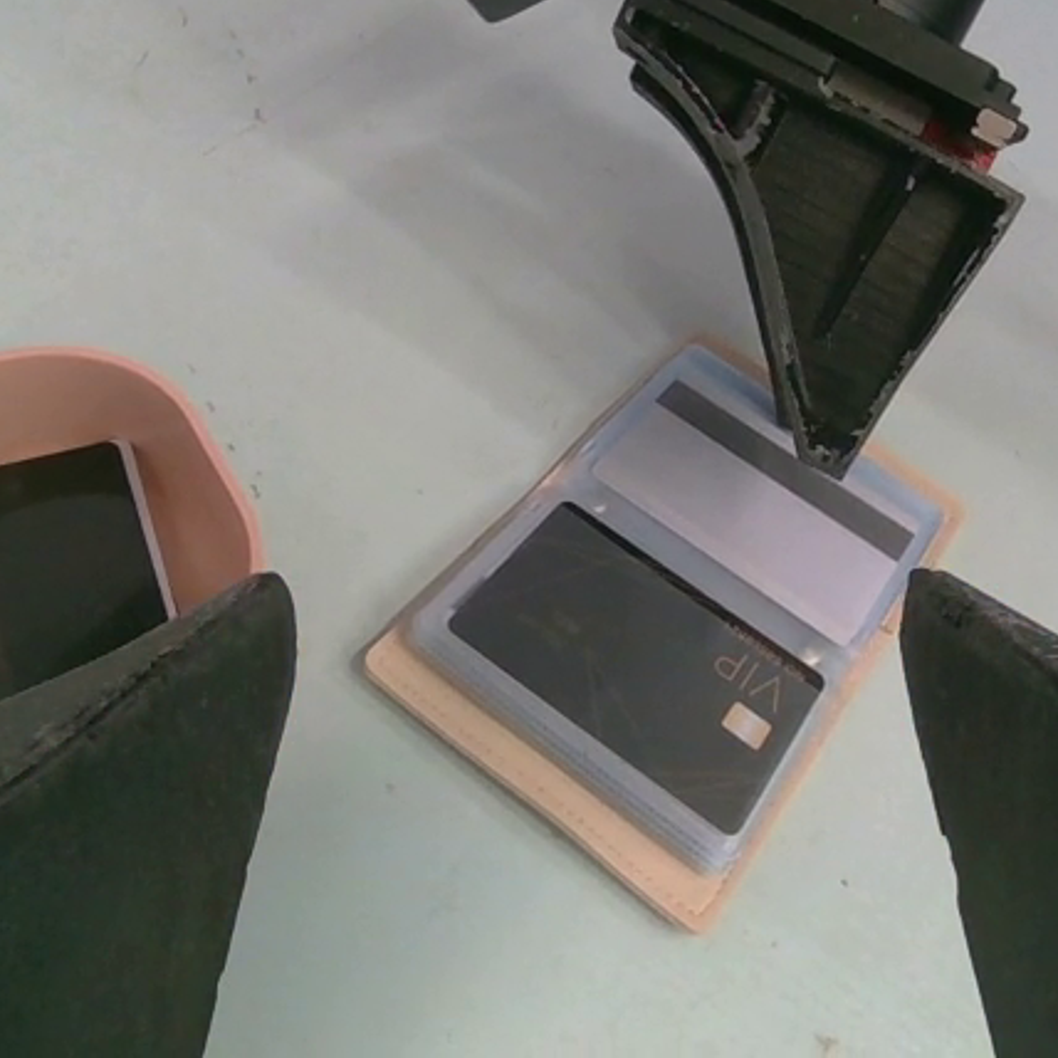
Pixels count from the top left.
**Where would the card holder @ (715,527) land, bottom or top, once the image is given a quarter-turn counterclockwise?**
top

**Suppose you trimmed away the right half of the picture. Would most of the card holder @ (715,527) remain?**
no

